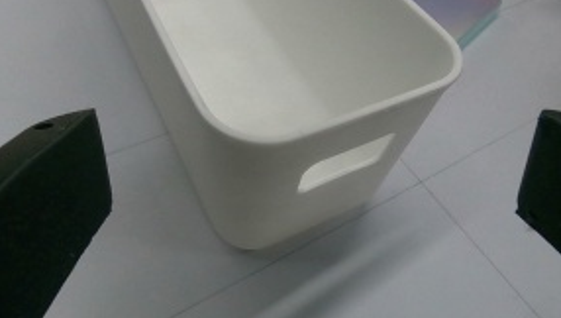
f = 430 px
Can you estimate how far point (171, 52) is from point (181, 44)?
(A) 25.3 centimetres (B) 14.8 centimetres
-> B
Could you tell me how far apart point (40, 95) and point (195, 42) really are?
(A) 6.6 centimetres (B) 3.2 centimetres (C) 4.6 centimetres (D) 9.7 centimetres
-> D
please estimate depth for point (18, 303)
(A) 6.3 centimetres (B) 16.0 centimetres (C) 4.0 centimetres (D) 10.1 centimetres
-> A
How far into the scene is point (181, 44), counting from the camera?
(A) 27.3 centimetres (B) 54.7 centimetres (C) 109.4 centimetres (D) 219.0 centimetres
-> A
Which one is closer to the lens, point (238, 42) or point (40, 95), in this image?
(A) point (40, 95) (B) point (238, 42)
-> A
For this image, determine the depth of point (248, 32).
(A) 16.9 centimetres (B) 28.6 centimetres
-> B
How far away does point (171, 52) sit from the point where this was shot?
(A) 13.4 centimetres (B) 26.6 centimetres (C) 18.9 centimetres (D) 9.5 centimetres
-> A
